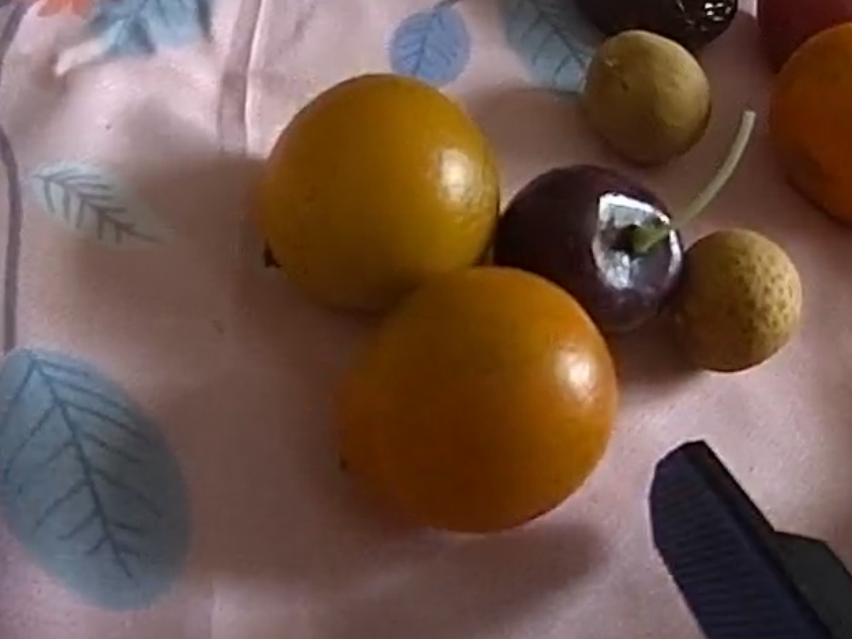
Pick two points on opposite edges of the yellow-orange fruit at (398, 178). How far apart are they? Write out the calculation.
Physical size ≈ 3.7 cm
Edge pixels: (264, 249), (484, 133)
Size in the image = √((484 − 264)² + (249 − 133)²) = 249 px
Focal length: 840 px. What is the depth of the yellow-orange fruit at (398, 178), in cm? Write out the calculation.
Depth = focal length × physical size ÷ size in the image = 840 × 3.7 ÷ 249 = 12.5 cm
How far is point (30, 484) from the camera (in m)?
0.115
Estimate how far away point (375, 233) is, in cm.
11.6
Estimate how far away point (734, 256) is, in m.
0.121
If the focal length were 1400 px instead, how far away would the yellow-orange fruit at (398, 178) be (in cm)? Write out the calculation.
Depth = focal length × physical size ÷ size in the image = 1400 × 3.7 ÷ 249 = 20.8 cm
